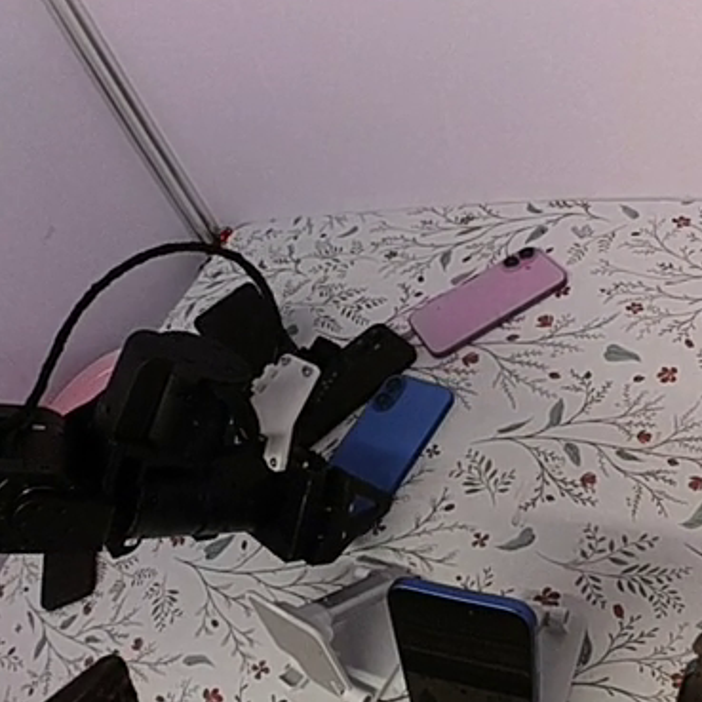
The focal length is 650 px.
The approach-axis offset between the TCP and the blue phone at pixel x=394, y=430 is 39.1 cm.
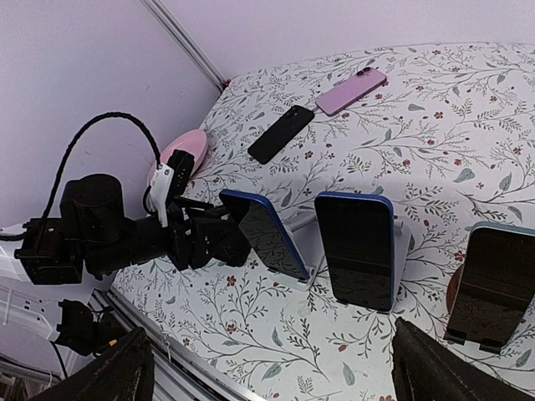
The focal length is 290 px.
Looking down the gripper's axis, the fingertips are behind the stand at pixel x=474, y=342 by 6.8 cm.
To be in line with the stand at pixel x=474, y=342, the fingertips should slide 21.1 cm right.
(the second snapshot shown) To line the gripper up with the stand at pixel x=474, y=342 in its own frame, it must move 13.8 cm down.
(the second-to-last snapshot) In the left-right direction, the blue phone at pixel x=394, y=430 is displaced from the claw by 0.8 cm left.
